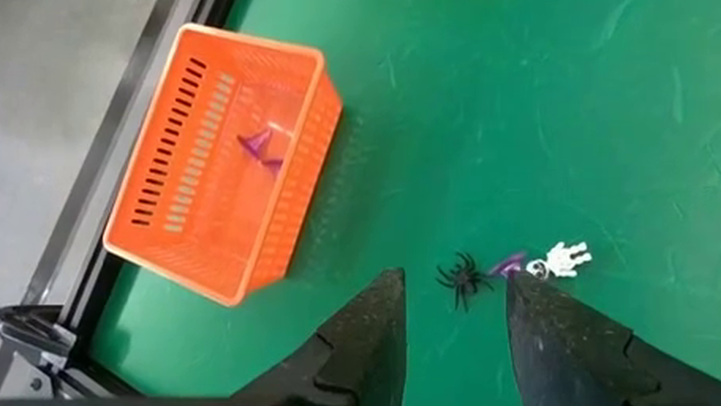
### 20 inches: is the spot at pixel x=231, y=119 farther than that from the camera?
No.

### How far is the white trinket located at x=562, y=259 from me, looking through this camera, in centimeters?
Approximately 26.8 centimeters.

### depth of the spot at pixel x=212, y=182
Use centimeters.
Approximately 37.7 centimeters.

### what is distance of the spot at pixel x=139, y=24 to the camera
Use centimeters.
Approximately 169.1 centimeters.

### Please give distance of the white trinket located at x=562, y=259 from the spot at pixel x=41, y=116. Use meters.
Approximately 1.964 meters.

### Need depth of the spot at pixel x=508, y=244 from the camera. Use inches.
Approximately 11.4 inches.

